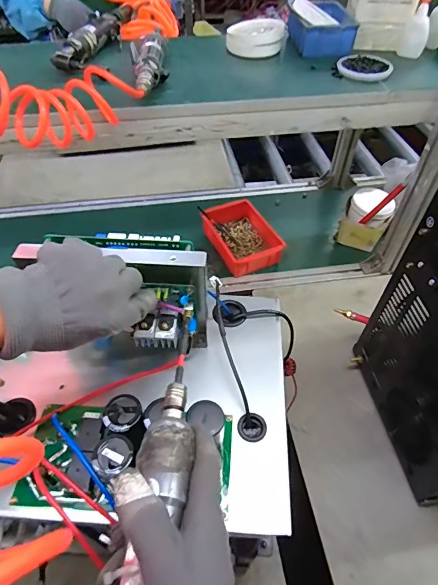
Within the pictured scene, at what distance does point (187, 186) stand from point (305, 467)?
841mm

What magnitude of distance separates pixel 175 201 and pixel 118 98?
447 millimetres

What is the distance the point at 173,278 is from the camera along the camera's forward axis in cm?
39.0

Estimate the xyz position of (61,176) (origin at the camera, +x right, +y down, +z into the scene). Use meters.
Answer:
(-0.463, -0.341, 1.149)

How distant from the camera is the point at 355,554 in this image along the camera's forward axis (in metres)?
0.55

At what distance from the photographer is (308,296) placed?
867 mm

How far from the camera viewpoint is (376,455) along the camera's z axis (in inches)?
24.41

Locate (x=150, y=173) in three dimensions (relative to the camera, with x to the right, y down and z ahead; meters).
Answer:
(-0.210, -0.362, 1.193)

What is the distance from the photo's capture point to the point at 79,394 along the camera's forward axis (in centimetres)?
42.6

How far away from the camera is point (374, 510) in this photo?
1.910 feet

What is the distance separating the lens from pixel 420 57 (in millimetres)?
719

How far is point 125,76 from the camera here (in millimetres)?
715

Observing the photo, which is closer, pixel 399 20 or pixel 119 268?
pixel 119 268

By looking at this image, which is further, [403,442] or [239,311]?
[403,442]

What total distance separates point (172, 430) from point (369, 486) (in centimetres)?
44.7

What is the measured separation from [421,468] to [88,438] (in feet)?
1.57

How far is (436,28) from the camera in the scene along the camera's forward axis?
72.6 centimetres

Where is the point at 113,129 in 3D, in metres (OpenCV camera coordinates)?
(-0.160, -0.247, 0.593)

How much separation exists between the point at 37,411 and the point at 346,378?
531 millimetres

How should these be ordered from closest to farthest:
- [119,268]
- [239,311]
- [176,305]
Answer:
[119,268] → [176,305] → [239,311]

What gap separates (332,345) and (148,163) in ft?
2.66

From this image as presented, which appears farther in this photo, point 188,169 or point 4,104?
point 188,169

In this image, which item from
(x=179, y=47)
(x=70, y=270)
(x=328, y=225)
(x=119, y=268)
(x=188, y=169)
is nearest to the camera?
(x=70, y=270)
